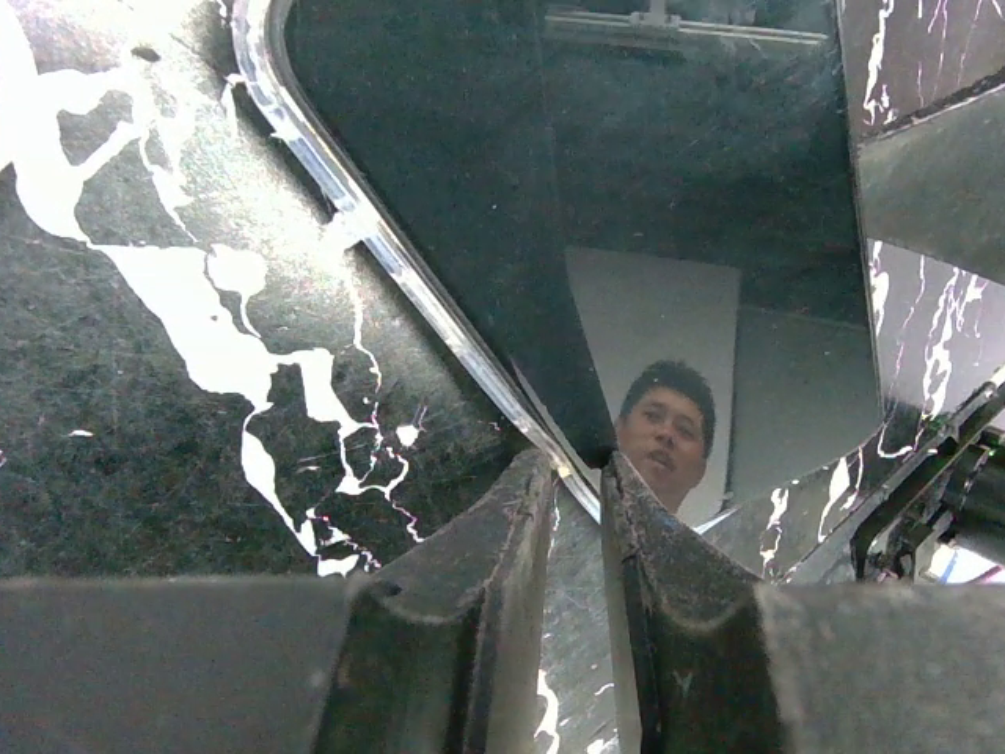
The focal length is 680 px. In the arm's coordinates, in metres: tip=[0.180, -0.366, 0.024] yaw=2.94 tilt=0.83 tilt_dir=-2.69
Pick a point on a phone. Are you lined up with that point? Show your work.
Phone: at (583, 161)
Spot straight below the gripper: (569, 462)
Error right in the picture ≈ 0.001 m
Error up in the picture ≈ 0.064 m
Picture right, in the arm's axes = (cos(yaw), sin(yaw)) = (cos(2.94), sin(2.94)) = (-0.980, 0.200)
Picture up, in the arm's axes = (-sin(yaw), cos(yaw)) = (-0.200, -0.980)
Move = error right × picture right + error up × picture up = 0.001 × (-0.980, 0.200) + 0.064 × (-0.200, -0.980) = (-0.014, -0.063) m
Goal = tip + move = (0.180, -0.366) + (-0.014, -0.063) = (0.166, -0.429) m
Distance to move = √((-0.014)² + (-0.063)²) = 0.065 m
Lined up (within 0.02 m)? 0.065 ≥ 0.02, so no
